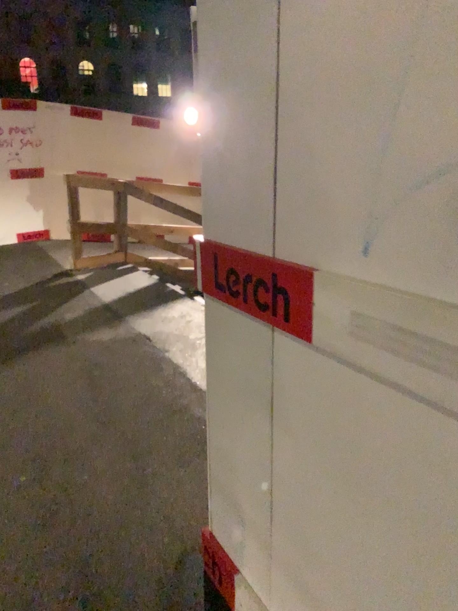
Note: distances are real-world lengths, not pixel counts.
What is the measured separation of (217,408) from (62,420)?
1.50m

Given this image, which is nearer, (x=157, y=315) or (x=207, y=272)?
(x=207, y=272)

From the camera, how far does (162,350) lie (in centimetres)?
356

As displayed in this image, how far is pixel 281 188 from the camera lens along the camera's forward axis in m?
1.04

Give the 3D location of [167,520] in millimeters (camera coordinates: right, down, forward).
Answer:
(-231, 837, 1934)

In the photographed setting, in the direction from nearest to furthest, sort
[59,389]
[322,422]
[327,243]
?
[327,243], [322,422], [59,389]

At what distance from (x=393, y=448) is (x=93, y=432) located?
6.54 ft

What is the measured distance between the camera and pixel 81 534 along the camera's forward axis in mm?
1881

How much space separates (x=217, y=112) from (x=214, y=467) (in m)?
1.04

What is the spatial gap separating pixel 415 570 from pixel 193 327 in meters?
3.22

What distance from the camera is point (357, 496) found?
3.16 ft

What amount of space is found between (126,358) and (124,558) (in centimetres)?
179

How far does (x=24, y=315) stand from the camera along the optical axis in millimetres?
4410

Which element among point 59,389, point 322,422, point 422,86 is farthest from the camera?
point 59,389

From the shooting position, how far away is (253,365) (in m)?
1.26

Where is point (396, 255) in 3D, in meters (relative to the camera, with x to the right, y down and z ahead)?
(0.25, -0.06, 0.75)

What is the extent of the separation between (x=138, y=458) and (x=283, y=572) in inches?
47.5

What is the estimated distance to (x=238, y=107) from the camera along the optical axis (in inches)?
44.8

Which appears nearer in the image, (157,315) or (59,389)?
(59,389)

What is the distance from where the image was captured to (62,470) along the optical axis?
227 centimetres

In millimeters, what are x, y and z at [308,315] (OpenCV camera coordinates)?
(160, 33, 1030)

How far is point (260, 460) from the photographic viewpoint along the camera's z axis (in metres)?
1.30

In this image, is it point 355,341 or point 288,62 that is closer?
point 355,341
